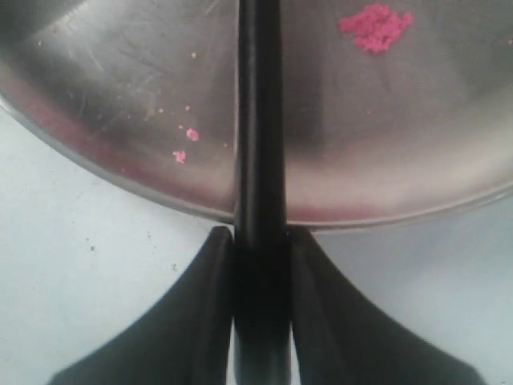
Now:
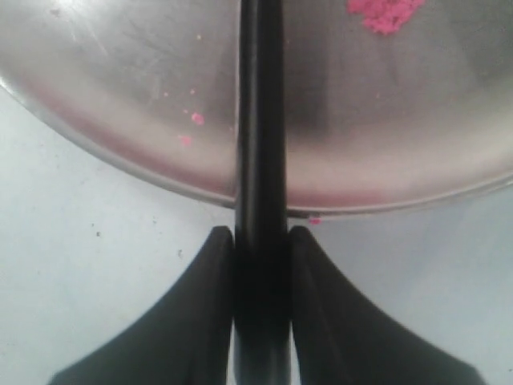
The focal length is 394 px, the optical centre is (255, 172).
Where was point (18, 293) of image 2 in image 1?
[13, 309]
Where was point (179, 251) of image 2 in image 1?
[174, 265]
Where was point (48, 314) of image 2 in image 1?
[43, 329]
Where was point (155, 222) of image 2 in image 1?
[149, 237]
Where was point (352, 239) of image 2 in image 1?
[345, 253]
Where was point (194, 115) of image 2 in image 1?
[189, 130]
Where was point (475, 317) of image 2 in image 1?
[468, 330]
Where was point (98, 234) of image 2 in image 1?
[92, 248]
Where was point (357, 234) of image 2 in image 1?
[349, 248]
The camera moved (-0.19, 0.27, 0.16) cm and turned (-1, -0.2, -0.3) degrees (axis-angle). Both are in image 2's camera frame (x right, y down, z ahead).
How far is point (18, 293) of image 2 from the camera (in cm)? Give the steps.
Match in image 1: (13, 309)
Lens distortion: small
Corrected for the turn = (13, 309) rotated by (1, 0.2, 0.3) degrees = (16, 300)
Disparity in y = 300 - 293 = 7 px, too small to triangulate
Depth by eye: about 14.8 cm
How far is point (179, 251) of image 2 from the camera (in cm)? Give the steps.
Match in image 1: (174, 265)
Lens distortion: small
Corrected for the turn = (174, 265) rotated by (1, 0.2, 0.3) degrees = (175, 257)
Disparity in y = 257 - 251 = 6 px, too small to triangulate
Depth by eye: about 13.9 cm
